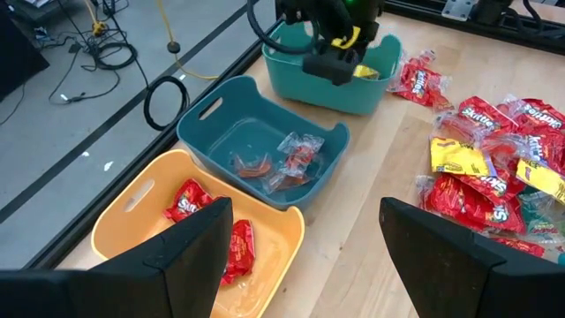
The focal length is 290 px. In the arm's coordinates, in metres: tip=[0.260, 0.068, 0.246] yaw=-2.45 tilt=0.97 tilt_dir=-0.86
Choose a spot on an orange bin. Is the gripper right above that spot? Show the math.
Orange bin: at (265, 264)
Where the gripper would land: (300, 311)
Offset right in the picture ≈ -0.042 m
Offset up in the picture ≈ 0.051 m
Picture right, in the arm's axes = (cos(yaw), sin(yaw)) = (cos(-2.45), sin(-2.45)) = (-0.770, -0.638)
Picture up, in the arm's axes = (-sin(yaw), cos(yaw)) = (0.638, -0.770)
Move = offset right * picture right + offset up * picture up = -0.042 * (-0.770, -0.638) + 0.051 * (0.638, -0.770) = (0.065, -0.012) m
Target = tip + move = (0.260, 0.068) + (0.065, -0.012) = (0.325, 0.056) m
Length of the move = sqrt(0.065^2 + (-0.012)^2) = 0.066 m
Lined up (within 0.02 m)? 0.066 >= 0.02, so no
